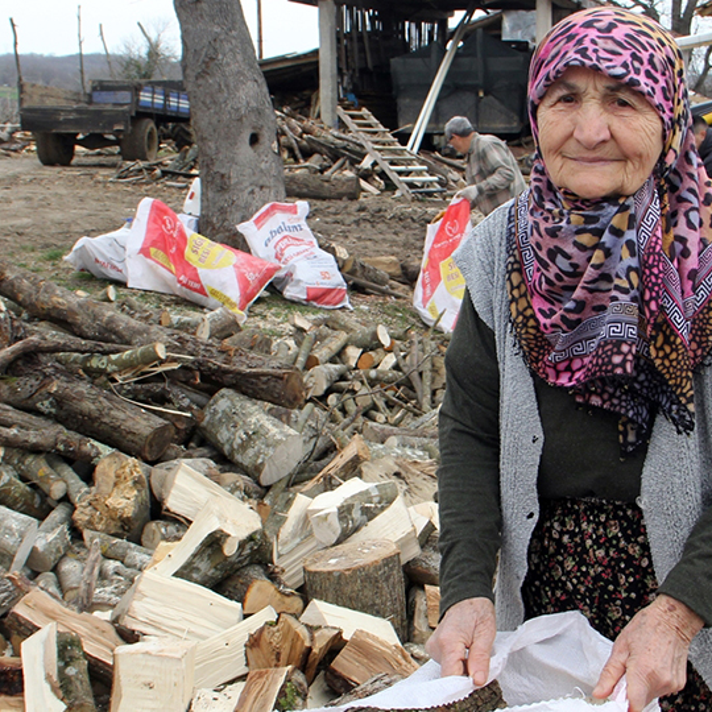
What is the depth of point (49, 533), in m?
3.105
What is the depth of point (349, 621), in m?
2.691
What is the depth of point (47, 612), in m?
2.531
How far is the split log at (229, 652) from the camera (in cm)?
250.6
